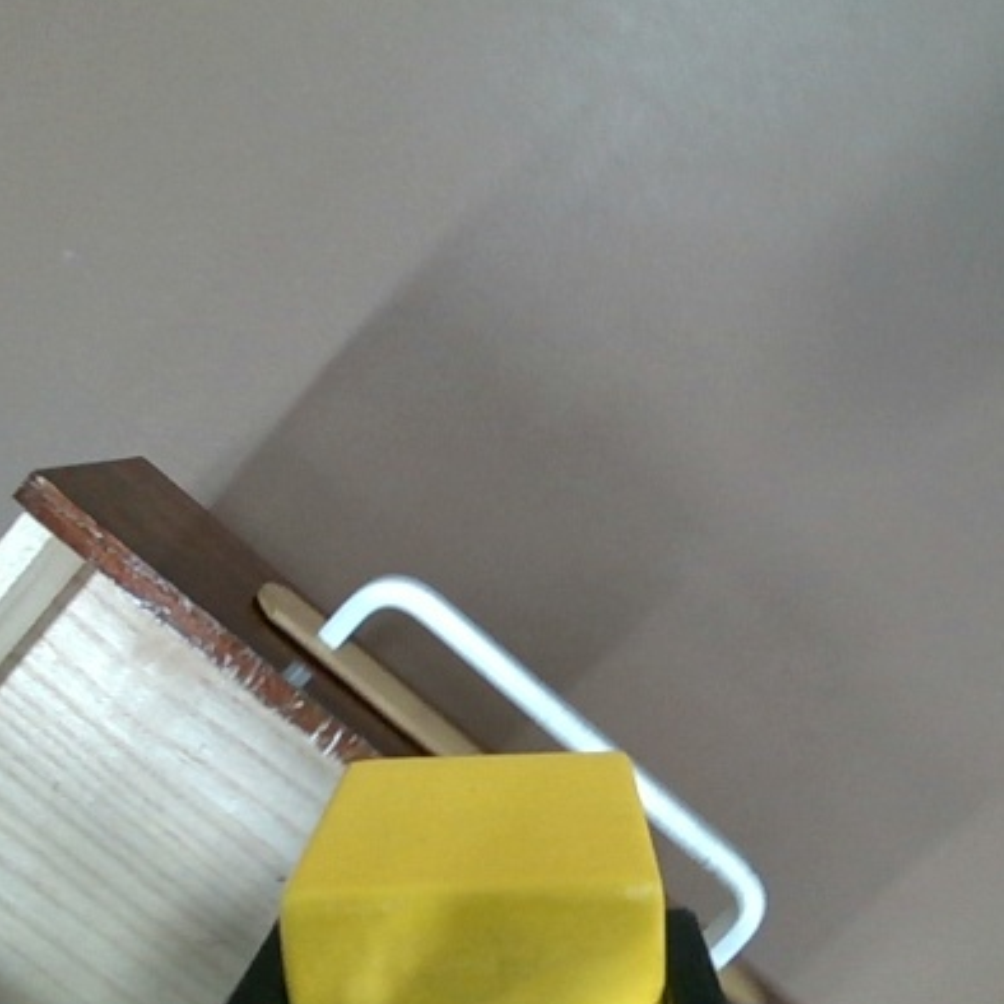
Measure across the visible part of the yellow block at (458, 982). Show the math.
Physical span ≈ 4.9 cm
Edge pixels: (288, 988), (663, 976)
Span in pixels = √((663 - 288)² + (988 - 976)²) = 375 px
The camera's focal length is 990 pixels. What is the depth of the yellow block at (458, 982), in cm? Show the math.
Distance = focal length · physical span / span in pixels = 990 · 4.9 / 375 = 12.9 cm
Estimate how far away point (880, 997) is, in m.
0.49
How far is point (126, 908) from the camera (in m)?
0.34
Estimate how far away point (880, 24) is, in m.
0.38
